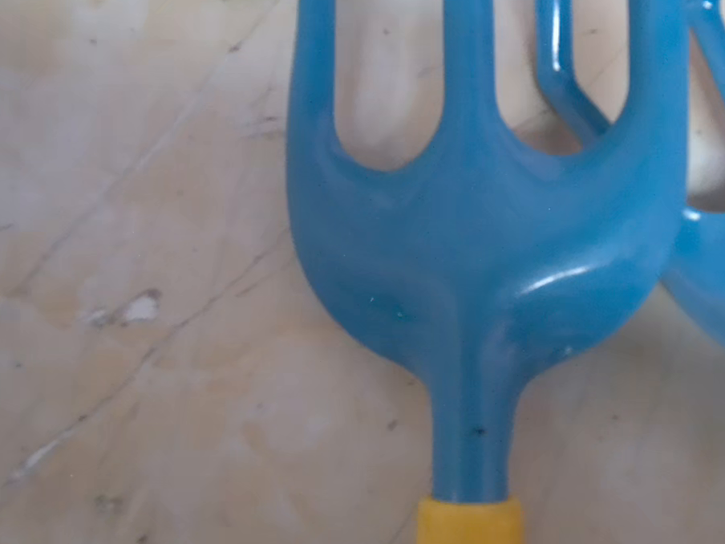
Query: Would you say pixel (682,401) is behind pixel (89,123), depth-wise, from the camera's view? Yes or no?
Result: No
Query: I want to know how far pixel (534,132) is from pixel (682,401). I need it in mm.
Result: Somewhere around 62 millimeters.
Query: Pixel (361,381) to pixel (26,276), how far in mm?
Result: It's about 70 millimeters.
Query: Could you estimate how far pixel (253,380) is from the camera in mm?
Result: 112 millimeters, roughly.
